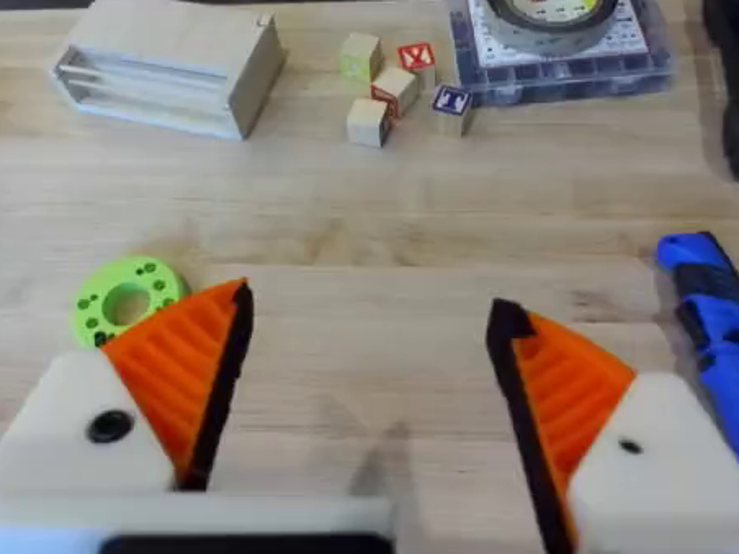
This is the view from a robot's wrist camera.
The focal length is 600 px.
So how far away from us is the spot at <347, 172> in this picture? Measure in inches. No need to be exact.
21 inches
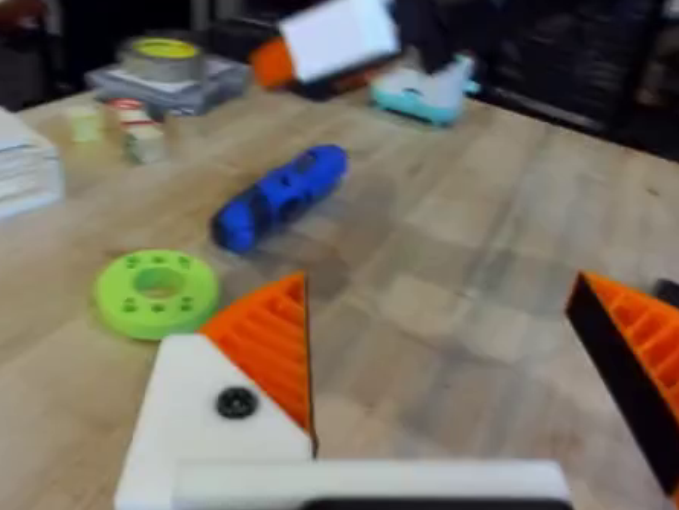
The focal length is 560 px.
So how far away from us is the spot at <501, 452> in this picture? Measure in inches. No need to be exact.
14 inches
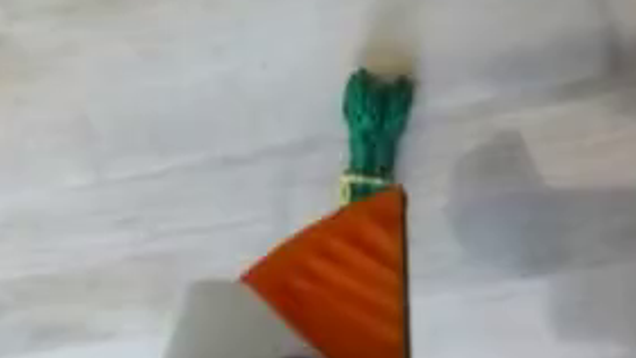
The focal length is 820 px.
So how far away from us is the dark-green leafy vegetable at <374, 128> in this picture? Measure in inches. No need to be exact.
16 inches
